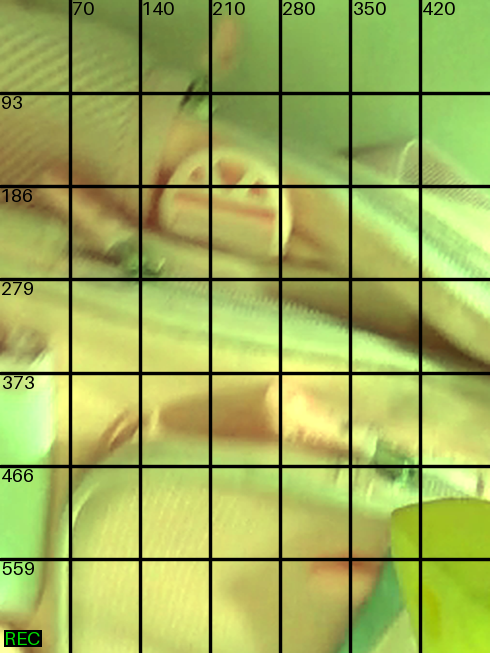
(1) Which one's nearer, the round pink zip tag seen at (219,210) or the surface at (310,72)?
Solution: The round pink zip tag seen at (219,210)
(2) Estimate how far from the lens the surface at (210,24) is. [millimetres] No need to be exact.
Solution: Approximately 223 mm
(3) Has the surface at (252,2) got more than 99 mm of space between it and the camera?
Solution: Yes
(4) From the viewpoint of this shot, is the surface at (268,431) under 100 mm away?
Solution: No
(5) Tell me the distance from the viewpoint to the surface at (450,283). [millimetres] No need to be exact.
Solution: Approximately 189 mm
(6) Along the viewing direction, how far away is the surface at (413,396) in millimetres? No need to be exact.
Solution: Approximately 197 mm
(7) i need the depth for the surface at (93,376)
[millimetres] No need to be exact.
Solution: Approximately 204 mm
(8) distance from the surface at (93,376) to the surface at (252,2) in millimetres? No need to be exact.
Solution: Approximately 118 mm
